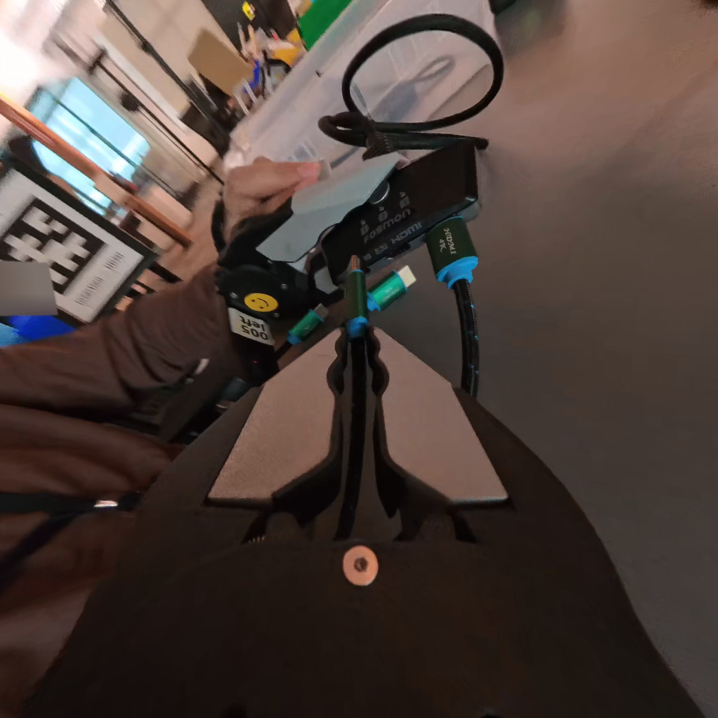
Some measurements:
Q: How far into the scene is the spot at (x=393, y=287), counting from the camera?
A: From the lens, the spot at (x=393, y=287) is about 216 mm away.
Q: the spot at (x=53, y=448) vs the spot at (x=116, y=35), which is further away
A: Checking the spot at (x=53, y=448) against the spot at (x=116, y=35), the farther from the camera turns out to be the spot at (x=116, y=35).
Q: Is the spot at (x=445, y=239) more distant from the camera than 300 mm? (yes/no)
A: no
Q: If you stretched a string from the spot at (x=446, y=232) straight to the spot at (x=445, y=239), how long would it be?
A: In the real scene, the spot at (x=446, y=232) and the spot at (x=445, y=239) are separated by 4 mm, point to point.
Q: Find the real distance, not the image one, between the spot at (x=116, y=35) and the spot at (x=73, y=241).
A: Between the spot at (x=116, y=35) and the spot at (x=73, y=241), the distance is 7049 mm.
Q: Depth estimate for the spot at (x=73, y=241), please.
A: Measured from the camera, the spot at (x=73, y=241) is 672 mm away.
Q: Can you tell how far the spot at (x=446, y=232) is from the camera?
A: From where the picture was taken, the spot at (x=446, y=232) is about 144 mm away.
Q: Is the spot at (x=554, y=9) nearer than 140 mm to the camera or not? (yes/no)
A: no
